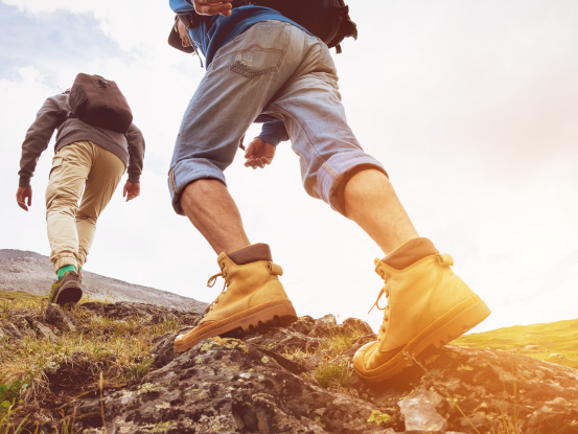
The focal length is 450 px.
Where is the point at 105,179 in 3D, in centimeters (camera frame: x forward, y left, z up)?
(642, 252, 55)

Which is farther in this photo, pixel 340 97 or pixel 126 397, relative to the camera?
pixel 340 97

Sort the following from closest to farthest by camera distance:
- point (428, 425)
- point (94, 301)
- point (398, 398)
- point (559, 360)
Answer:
1. point (428, 425)
2. point (398, 398)
3. point (559, 360)
4. point (94, 301)

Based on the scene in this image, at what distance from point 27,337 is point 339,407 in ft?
9.51

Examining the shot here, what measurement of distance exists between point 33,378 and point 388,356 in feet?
6.47

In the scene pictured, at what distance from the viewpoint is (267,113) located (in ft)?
10.2

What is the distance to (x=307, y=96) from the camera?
2.82m

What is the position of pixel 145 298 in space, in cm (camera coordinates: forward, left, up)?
(2105, 635, -356)

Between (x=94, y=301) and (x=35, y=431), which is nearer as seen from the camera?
(x=35, y=431)

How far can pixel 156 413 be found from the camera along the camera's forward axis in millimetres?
2088

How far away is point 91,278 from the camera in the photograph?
30951 millimetres

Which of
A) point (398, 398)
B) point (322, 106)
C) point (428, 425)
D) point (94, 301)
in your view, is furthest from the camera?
point (94, 301)

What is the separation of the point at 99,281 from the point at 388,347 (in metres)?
31.8

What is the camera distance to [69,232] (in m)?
5.68

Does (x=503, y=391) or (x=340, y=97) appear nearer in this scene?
(x=503, y=391)

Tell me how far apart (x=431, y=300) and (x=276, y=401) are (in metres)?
0.83

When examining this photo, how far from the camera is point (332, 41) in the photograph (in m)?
3.48

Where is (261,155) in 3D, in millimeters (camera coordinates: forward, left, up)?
(3856, 223, 537)

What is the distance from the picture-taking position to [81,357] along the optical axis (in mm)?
2969

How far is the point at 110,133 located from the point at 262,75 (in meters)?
4.33

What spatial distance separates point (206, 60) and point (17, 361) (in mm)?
2265

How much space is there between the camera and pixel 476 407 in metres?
1.93

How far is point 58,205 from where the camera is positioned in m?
5.78
